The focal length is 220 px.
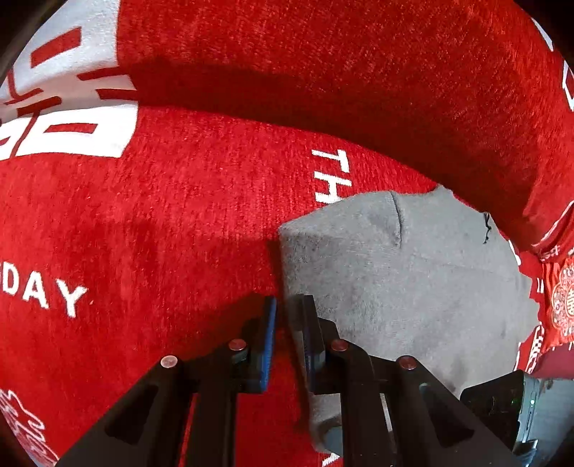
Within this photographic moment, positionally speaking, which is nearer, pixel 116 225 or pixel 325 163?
pixel 116 225

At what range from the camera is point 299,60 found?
124 millimetres

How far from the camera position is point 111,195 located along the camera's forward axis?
5.14 inches

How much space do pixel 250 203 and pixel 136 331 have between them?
128 mm

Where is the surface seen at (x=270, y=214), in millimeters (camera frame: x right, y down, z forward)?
(-13, -21, 164)

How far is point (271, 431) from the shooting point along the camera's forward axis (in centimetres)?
11.9

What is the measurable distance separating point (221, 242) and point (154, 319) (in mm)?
74

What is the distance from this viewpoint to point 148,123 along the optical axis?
0.149m

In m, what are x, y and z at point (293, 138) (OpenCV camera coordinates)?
(0.004, -0.096, 0.186)

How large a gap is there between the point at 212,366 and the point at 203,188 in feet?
0.424

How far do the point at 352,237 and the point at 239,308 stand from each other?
9.0cm

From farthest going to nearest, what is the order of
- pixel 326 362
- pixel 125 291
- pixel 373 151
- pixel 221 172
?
pixel 373 151 > pixel 221 172 > pixel 125 291 > pixel 326 362

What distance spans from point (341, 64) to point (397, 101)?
0.061 meters

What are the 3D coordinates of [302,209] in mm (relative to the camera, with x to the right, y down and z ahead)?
(11, -27, 172)

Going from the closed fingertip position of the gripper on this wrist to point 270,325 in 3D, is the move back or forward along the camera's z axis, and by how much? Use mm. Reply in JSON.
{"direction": "back", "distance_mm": 45}

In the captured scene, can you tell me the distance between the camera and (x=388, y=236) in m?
0.152

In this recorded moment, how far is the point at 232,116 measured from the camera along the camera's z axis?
0.177m

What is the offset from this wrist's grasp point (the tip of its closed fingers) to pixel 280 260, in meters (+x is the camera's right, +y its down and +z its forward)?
(-0.005, -0.023, 0.028)

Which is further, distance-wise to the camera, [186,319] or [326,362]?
[186,319]

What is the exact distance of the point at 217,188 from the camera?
15.7 cm

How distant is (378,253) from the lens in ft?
0.474

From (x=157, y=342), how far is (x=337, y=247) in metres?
0.139

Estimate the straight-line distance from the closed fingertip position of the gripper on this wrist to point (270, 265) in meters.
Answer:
0.035

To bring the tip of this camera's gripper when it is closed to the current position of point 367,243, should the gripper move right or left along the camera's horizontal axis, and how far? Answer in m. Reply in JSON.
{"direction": "right", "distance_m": 0.054}

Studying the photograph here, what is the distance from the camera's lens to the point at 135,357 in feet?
0.375

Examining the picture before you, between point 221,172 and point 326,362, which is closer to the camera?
point 326,362

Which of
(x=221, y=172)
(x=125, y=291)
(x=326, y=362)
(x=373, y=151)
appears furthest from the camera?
(x=373, y=151)
